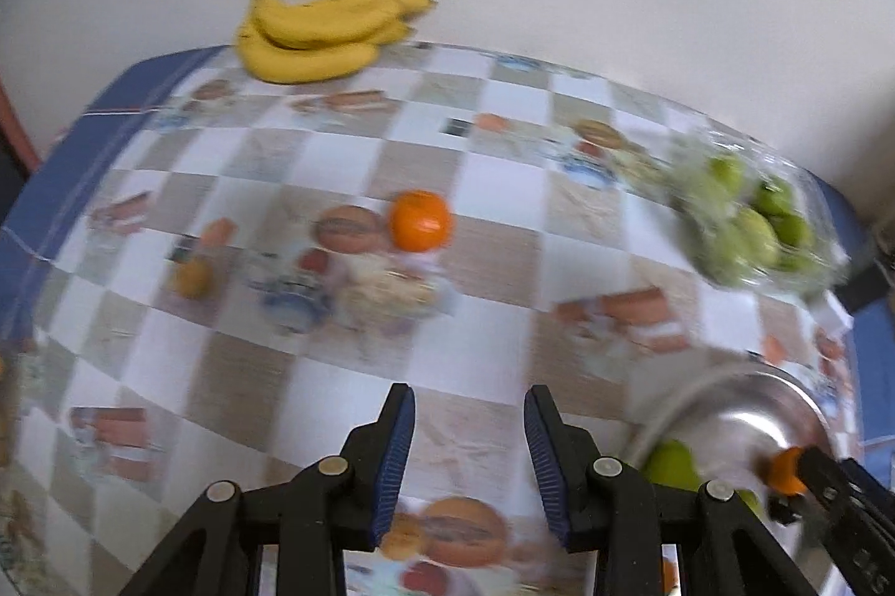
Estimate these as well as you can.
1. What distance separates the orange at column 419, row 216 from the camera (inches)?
The camera is 8.8 in from the orange at column 419, row 216.
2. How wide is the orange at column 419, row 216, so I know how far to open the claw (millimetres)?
38 mm wide.
